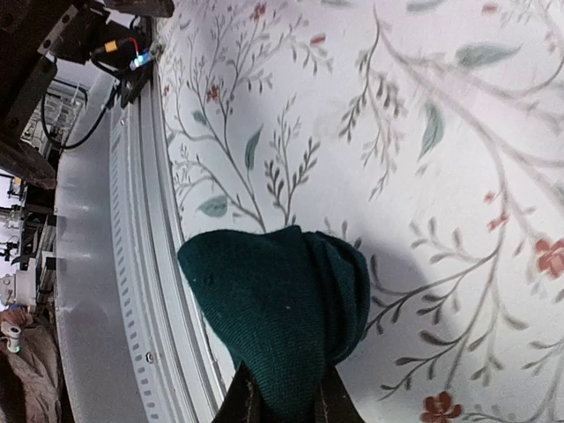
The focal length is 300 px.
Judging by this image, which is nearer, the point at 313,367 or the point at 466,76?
the point at 313,367

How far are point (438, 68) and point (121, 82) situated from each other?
1.423 feet

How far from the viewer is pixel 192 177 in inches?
8.40

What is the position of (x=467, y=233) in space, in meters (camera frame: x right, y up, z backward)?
(0.069, -0.009, -0.099)

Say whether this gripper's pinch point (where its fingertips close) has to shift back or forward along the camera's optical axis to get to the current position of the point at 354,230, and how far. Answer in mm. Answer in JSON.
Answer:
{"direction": "forward", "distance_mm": 36}

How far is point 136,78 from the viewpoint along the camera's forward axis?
32.7cm

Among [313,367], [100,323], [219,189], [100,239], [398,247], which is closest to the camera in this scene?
[313,367]

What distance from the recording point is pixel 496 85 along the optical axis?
96 mm

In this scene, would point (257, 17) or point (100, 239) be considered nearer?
point (257, 17)

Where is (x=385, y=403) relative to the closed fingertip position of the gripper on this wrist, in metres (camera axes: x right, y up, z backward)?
(0.042, -0.030, -0.011)

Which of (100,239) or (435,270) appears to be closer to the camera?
(435,270)

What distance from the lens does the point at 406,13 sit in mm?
125

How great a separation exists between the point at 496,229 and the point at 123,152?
1.168ft

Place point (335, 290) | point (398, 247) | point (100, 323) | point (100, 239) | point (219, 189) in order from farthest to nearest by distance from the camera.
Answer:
point (100, 239) > point (100, 323) > point (219, 189) > point (398, 247) > point (335, 290)

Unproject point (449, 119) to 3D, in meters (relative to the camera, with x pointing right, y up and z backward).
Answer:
(0.069, 0.038, -0.108)

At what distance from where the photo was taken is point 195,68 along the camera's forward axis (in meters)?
0.247

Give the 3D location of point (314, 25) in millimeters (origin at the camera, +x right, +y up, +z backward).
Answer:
(19, 116, -164)

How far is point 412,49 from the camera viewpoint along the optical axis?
122 millimetres

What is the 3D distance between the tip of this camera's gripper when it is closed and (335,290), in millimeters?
30

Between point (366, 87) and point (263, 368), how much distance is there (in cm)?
12.9

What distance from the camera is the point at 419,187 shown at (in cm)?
11.4

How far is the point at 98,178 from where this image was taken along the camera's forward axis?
37.3cm

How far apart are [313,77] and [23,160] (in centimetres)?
17.0

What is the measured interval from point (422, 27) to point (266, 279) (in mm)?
138

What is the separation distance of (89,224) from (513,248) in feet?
1.513

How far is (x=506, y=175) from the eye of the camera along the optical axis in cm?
9.2

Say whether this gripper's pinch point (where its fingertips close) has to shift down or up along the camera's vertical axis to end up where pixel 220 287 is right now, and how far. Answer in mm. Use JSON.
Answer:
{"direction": "up", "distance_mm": 31}
